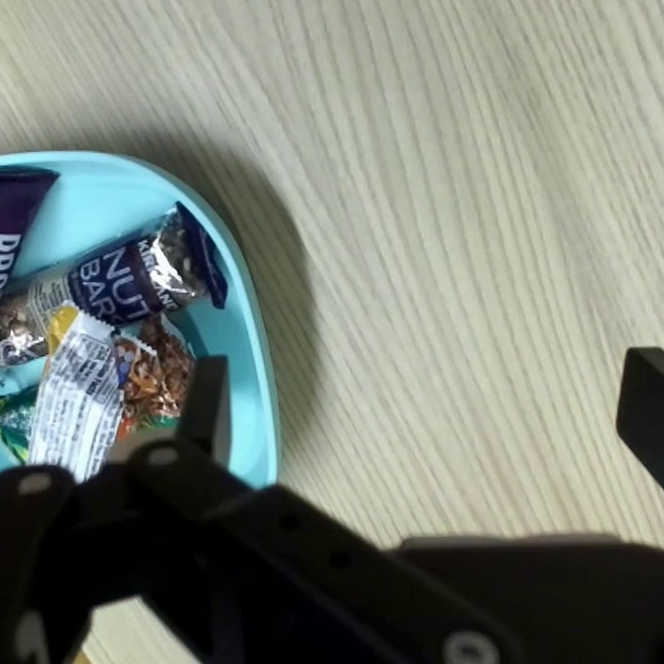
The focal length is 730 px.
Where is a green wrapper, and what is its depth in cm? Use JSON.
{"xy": [8, 422], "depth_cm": 35.6}
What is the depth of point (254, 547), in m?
0.087
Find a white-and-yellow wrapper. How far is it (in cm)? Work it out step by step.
Position in the image: (83, 406)
Endpoints: (44, 380), (122, 419)
Span in pixels = sqrt((122 - 44)^2 + (419 - 380)^2) = 87 px
Real span ≈ 3.5 cm
Distance from the camera = focal length * real span / span in pixels = 730 * 3.5 / 87 = 29.4 cm
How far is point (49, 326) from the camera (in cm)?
30.9
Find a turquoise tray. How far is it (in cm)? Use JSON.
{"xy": [246, 345], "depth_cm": 30.4}
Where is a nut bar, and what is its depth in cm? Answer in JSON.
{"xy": [115, 283], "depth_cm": 29.1}
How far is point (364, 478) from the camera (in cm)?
31.1
